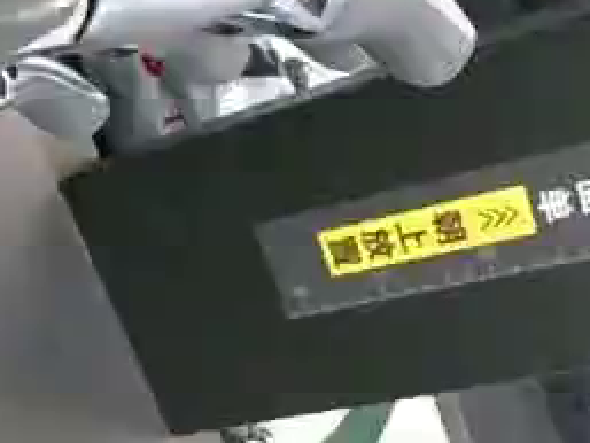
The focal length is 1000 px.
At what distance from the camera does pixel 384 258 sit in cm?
43.2

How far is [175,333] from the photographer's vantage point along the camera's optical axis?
465mm

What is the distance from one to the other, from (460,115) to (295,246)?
91mm

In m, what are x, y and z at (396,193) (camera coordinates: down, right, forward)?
(-0.010, 0.041, 0.421)

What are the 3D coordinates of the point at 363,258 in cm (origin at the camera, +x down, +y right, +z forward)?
(1.7, 2.9, 43.5)

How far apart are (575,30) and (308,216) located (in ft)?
0.42

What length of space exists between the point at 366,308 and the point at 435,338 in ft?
0.11

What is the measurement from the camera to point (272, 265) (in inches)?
17.59

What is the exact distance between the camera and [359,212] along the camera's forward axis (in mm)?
429

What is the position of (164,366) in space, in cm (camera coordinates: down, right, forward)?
(7.0, -6.3, 47.1)

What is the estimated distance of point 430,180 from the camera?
41.5 centimetres

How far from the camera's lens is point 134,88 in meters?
0.50

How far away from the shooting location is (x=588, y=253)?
1.332ft

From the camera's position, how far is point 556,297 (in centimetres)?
41.6

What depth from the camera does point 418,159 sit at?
0.41m

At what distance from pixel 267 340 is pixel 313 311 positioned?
0.03 meters
